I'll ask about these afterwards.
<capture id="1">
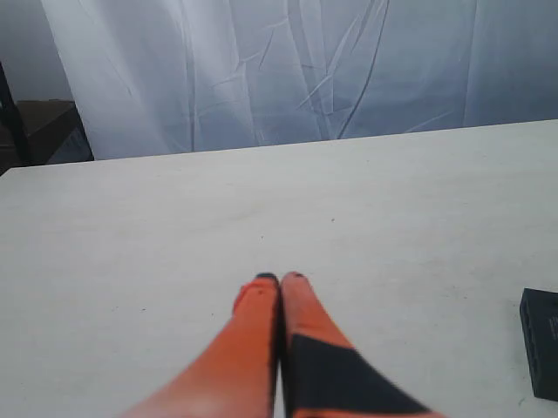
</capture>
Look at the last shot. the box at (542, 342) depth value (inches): 11.8
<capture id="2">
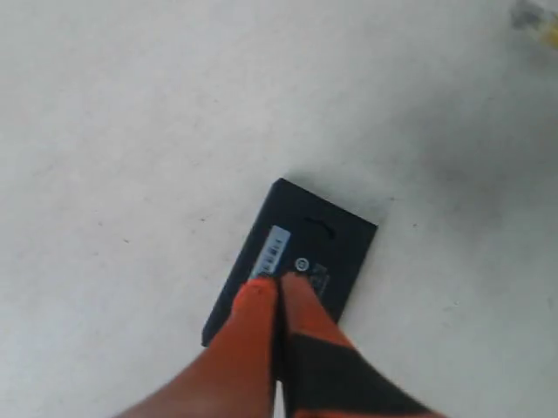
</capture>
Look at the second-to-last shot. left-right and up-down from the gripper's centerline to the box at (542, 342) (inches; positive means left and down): -7.2, 5.2
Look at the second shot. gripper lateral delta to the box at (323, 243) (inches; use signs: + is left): -0.7
